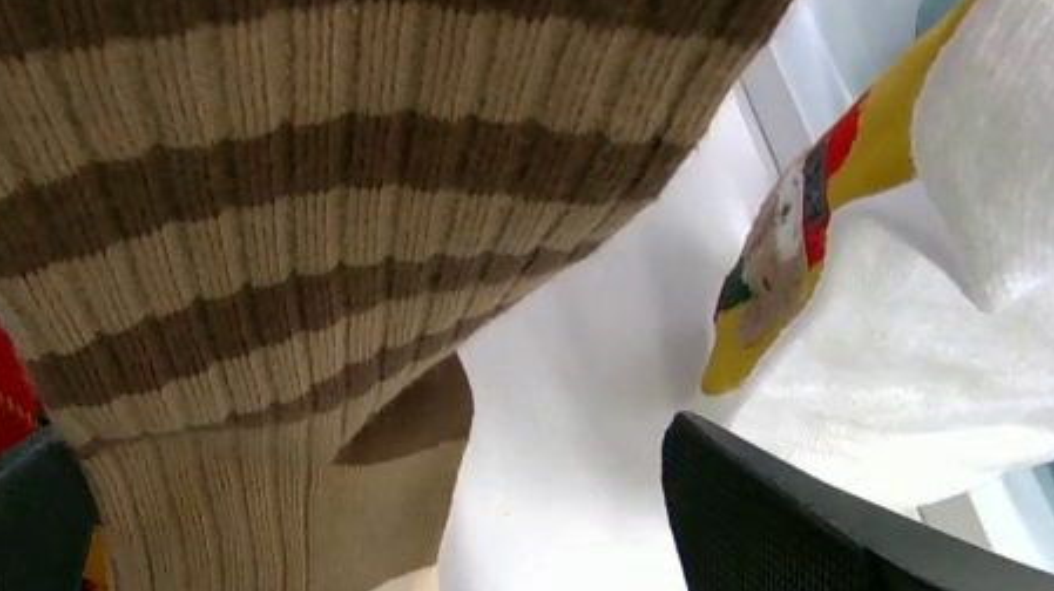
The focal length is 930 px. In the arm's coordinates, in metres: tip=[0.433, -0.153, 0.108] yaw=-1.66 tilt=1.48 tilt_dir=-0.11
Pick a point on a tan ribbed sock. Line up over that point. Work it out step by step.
Tan ribbed sock: pixel (264, 69)
Spot straight below the gripper: (383, 446)
Offset right in the picture ≈ -0.027 m
Offset up in the picture ≈ -0.010 m, ignoring height (the point only appears above the landing spot because of the viewpoint)
Picture right, in the arm's axes = (cos(yaw), sin(yaw)) = (cos(-1.66), sin(-1.66)) = (-0.089, -0.996)
Picture up, in the arm's axes = (-sin(yaw), cos(yaw)) = (0.996, -0.089)
Move = offset right × picture right + offset up × picture up = -0.027 × (-0.089, -0.996) + (-0.010) × (0.996, -0.089) = (-0.008, 0.028) m
New position = tip + move = (0.433, -0.153) + (-0.008, 0.028) = (0.425, -0.125) m
Distance to move = √((-0.008)² + 0.028²) = 0.029 m
Lined up before moving (within 0.02 m)? 0.029 ≥ 0.02, so no
